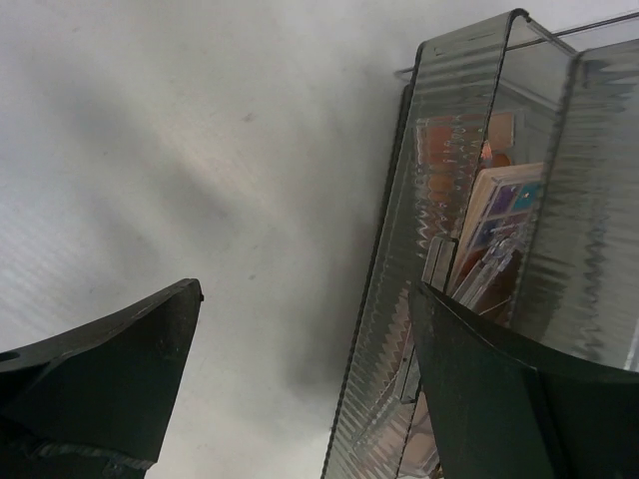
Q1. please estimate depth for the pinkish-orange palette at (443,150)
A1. About 6.3 in.

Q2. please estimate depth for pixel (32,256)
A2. About 6.9 in.

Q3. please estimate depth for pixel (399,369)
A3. About 6.8 in.

